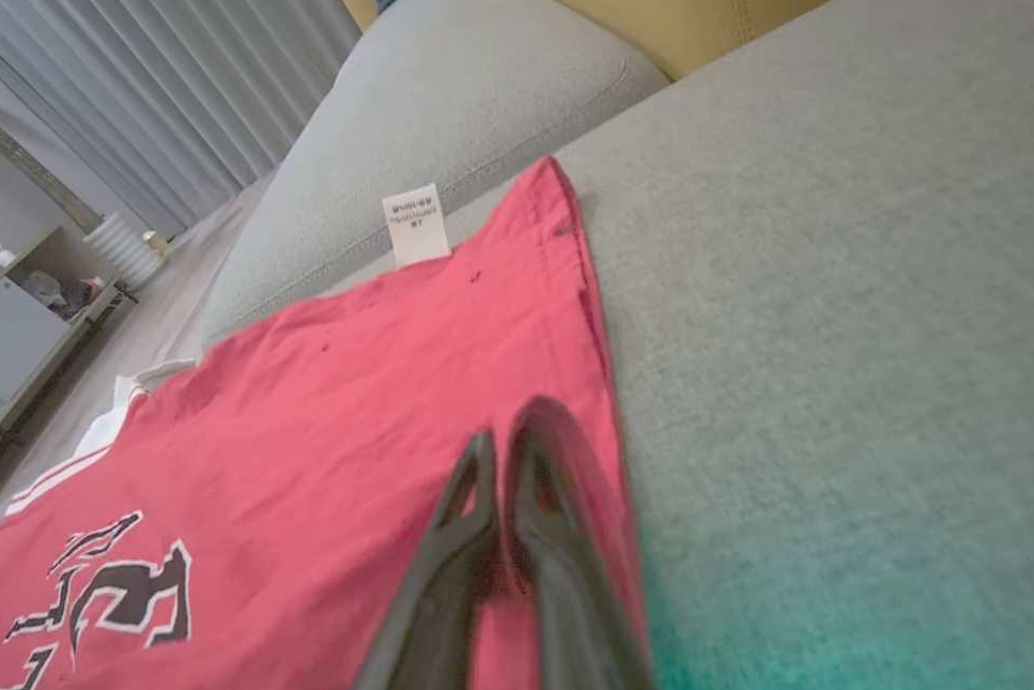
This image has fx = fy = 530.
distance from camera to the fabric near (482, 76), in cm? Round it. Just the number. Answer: 56
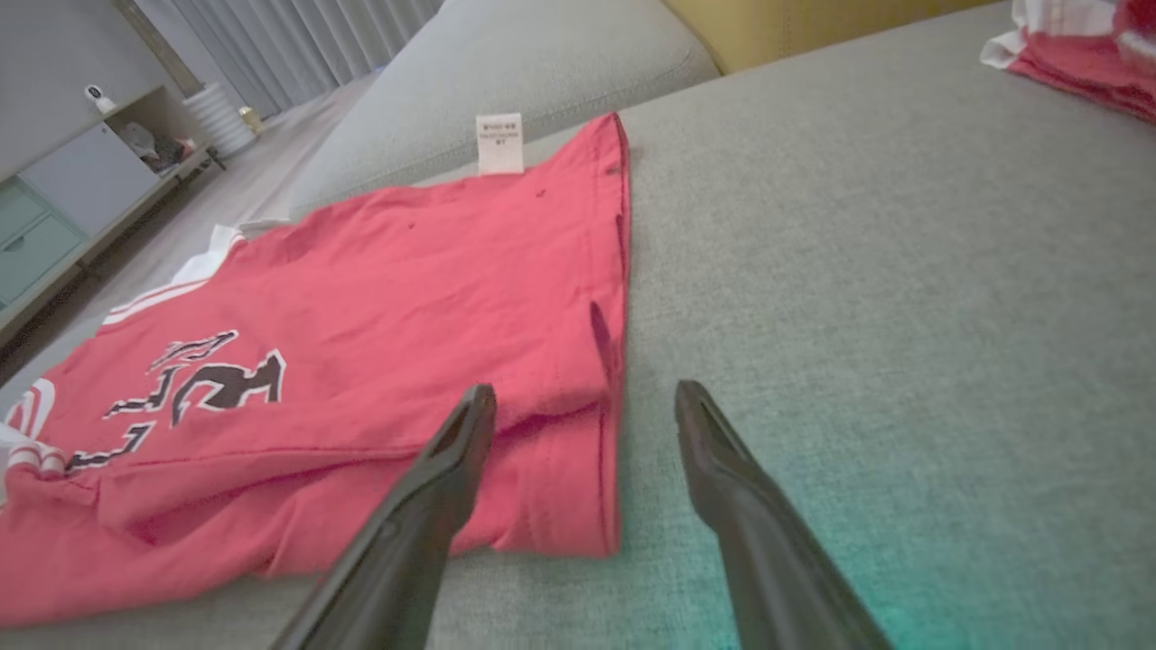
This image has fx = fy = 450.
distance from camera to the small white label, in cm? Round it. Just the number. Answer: 25
